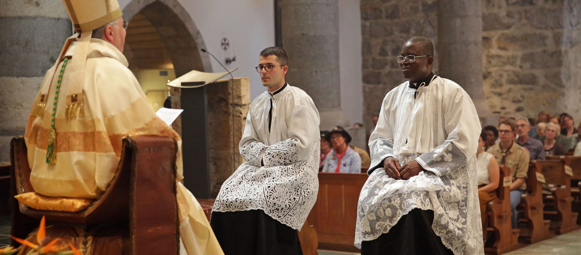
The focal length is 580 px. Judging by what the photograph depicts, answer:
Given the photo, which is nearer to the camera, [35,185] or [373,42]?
[35,185]

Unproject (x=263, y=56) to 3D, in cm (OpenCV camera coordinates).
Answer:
(-18, -48, 391)

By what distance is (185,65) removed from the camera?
8.94m

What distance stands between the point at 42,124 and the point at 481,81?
9993 millimetres

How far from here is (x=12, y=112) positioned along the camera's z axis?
17.1 ft

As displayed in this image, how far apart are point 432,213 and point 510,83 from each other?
390 inches

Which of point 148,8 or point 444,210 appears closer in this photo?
point 444,210

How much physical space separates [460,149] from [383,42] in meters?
9.72

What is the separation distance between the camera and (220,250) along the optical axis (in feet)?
8.12

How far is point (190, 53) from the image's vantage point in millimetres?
8719

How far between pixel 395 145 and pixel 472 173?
50 cm

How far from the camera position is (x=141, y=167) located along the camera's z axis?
2053 millimetres

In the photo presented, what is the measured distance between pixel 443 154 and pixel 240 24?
21.2 feet

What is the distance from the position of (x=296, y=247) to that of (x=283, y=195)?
357 millimetres

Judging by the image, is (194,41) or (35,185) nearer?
(35,185)

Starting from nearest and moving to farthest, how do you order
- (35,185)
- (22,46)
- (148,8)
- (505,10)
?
(35,185)
(22,46)
(148,8)
(505,10)

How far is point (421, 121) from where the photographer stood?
3574 mm

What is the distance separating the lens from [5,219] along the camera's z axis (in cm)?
561

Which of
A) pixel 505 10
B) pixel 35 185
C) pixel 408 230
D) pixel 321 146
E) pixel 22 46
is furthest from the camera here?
pixel 505 10

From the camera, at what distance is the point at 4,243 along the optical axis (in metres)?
4.37

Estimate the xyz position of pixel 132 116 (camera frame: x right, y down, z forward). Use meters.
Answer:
(-0.61, -0.04, 2.24)

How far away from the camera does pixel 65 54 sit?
2367 millimetres

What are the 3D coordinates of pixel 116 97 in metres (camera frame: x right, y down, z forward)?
(-0.67, -0.12, 2.23)
